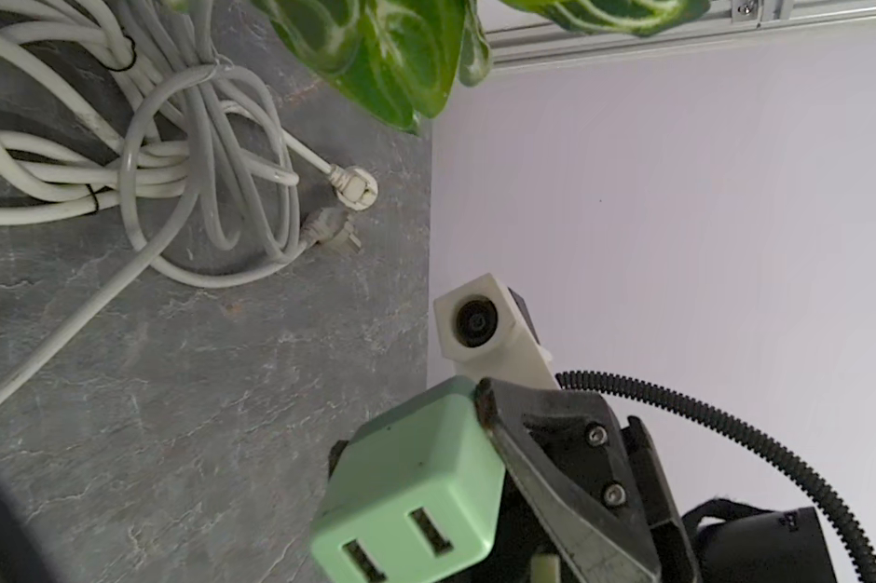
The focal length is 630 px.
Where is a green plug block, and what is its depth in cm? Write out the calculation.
Position in the image: (409, 508)
Edges: (310, 542), (498, 455)
Size in the image = √((498 − 310)² + (542 − 455)²) = 207 px
Actual size ≈ 4.4 cm
Depth = focal length × actual size / size in the image = 630 × 4.4 / 207 = 13.4 cm
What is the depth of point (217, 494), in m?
0.39
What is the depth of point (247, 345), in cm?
42.0
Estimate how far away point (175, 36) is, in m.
0.32
